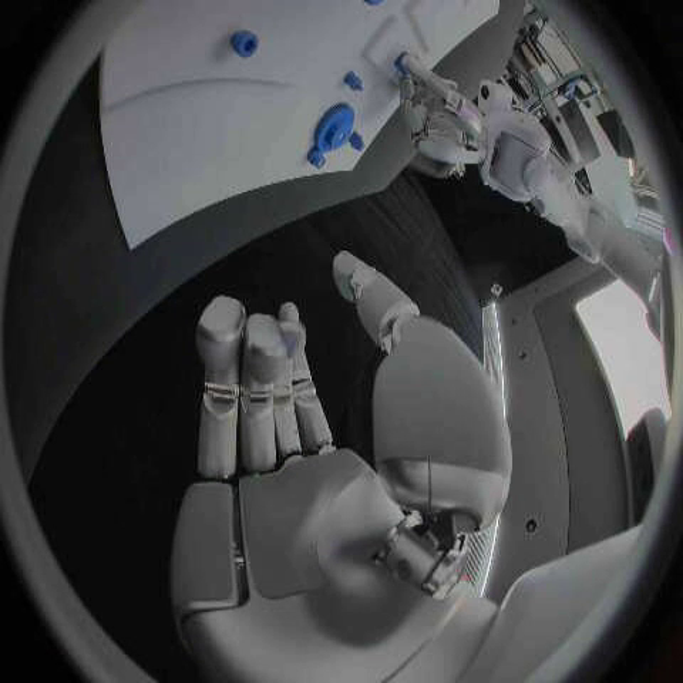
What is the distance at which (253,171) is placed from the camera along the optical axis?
0.566 ft

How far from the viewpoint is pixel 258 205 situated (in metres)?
0.249

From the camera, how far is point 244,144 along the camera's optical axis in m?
0.132

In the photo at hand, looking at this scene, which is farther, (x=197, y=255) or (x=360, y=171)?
(x=360, y=171)

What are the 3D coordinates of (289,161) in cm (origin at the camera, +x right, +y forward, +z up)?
(-6.0, 20.2, 18.4)

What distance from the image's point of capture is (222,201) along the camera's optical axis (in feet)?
0.608

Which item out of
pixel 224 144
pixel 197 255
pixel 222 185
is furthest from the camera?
pixel 197 255

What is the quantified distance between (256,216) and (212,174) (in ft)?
0.462

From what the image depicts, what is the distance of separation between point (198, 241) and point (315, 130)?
0.606ft

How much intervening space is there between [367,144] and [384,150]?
13.6 cm

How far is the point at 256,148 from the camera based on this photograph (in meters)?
0.148

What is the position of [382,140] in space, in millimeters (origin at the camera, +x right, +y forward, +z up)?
(102, 332, 357)

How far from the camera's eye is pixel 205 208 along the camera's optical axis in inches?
6.72

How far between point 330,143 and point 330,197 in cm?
24.3

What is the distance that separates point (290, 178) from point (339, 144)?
0.256ft

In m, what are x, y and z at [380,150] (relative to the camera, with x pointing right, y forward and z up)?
(0.108, 0.373, 0.370)

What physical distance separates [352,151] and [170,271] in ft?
1.090

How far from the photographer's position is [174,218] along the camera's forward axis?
13.1 cm

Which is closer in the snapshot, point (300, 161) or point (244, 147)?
point (244, 147)

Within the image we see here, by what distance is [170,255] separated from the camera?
16.9 cm

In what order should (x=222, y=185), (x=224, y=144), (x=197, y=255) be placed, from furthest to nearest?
(x=197, y=255) > (x=222, y=185) > (x=224, y=144)

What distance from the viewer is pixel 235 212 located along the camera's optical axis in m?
0.221
